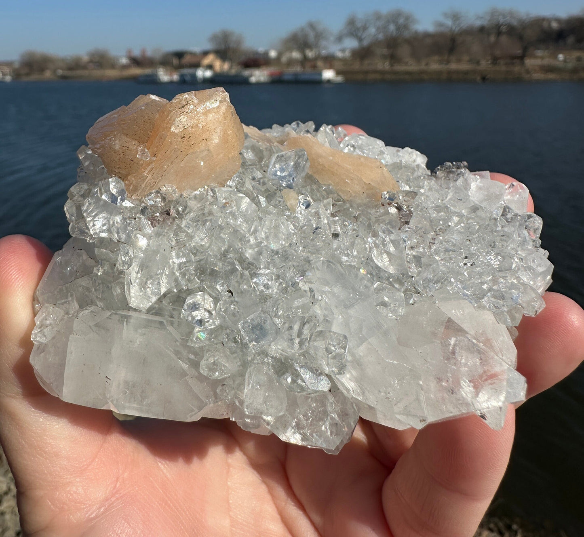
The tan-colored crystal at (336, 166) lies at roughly 12.4 cm from the camera.
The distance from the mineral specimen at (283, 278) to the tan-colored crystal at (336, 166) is 3.5 cm.
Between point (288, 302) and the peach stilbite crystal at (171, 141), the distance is 4.3 cm.
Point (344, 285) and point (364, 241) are 1.2 cm apart.
